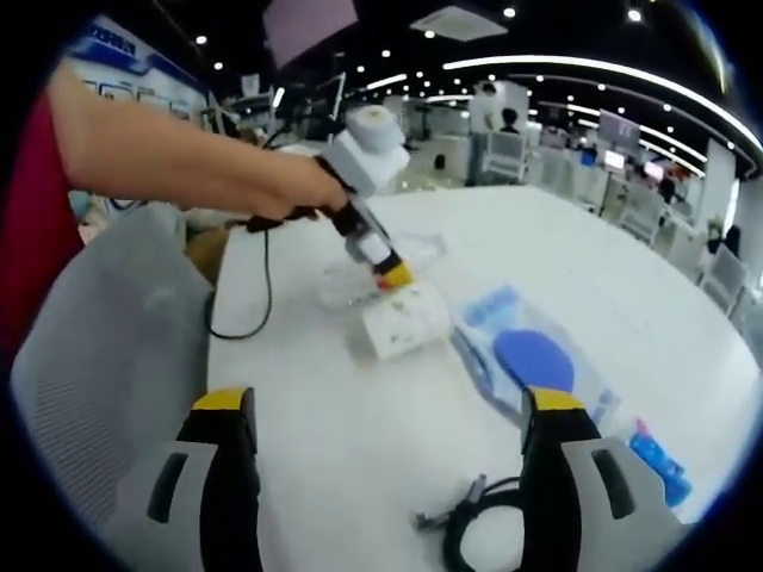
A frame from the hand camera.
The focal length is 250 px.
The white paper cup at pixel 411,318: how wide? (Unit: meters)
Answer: 0.057 m
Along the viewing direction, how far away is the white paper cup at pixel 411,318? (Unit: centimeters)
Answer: 23.8 cm
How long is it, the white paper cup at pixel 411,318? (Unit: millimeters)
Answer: 81 mm
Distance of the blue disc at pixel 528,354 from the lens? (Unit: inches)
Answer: 9.2 in
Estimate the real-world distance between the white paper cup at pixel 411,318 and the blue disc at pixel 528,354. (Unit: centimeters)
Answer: 13.6 cm
